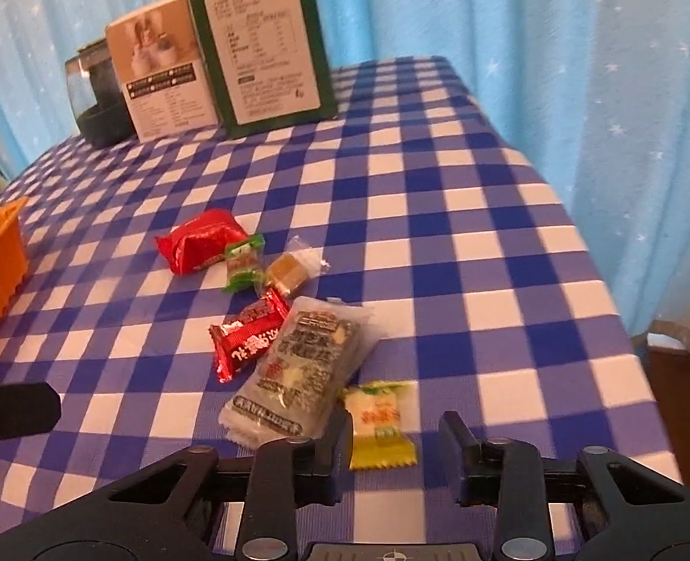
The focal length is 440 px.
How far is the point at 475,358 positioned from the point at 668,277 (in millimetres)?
888

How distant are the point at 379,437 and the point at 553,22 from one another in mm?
674

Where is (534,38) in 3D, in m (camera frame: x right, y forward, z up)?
(0.292, 0.594, 0.401)

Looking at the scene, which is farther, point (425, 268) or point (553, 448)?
point (425, 268)

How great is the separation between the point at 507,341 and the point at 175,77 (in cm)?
51.4

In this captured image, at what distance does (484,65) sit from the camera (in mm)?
663

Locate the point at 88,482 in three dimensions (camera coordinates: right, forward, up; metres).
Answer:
(-0.141, 0.190, -0.103)

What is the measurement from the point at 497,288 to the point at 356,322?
0.083 m

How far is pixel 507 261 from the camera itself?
24.9 centimetres

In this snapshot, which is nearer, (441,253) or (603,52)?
(441,253)

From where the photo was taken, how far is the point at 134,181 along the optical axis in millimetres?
454

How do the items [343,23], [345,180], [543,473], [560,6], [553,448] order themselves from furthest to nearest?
[343,23], [560,6], [345,180], [553,448], [543,473]

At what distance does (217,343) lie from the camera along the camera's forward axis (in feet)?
0.755

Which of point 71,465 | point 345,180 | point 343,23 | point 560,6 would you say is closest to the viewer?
point 71,465

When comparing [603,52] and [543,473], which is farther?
[603,52]

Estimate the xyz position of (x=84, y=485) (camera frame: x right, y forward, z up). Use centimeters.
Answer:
(-14.3, 18.9, -10.4)

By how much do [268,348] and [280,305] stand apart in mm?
35

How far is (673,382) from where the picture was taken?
897mm

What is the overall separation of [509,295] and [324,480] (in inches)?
6.96

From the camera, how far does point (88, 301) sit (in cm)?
30.8

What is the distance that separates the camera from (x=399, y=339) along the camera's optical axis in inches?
8.75

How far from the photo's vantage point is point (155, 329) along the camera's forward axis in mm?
267

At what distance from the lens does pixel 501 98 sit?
69.8 cm
